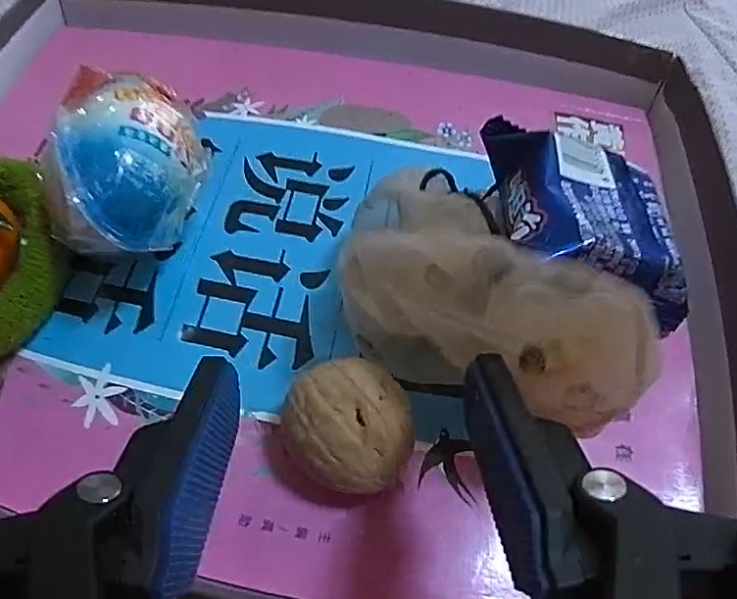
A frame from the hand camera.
**Which is further off, the tray near (674, 78) or the walnut near (348, 424)? Answer in a sentence.**
The tray is the more distant one.

**Point (131, 537) further away than point (360, 152)? (Y/N)**
N

**what is distance of point (623, 483) to the camera
Use cm. Answer in a sentence.**
It's 8.0 cm away.

**Compute the norm of the vector from the tray near (674, 78) to the walnut near (348, 424). Use cm. Tell me briefly.**
Close to 20.3 cm.

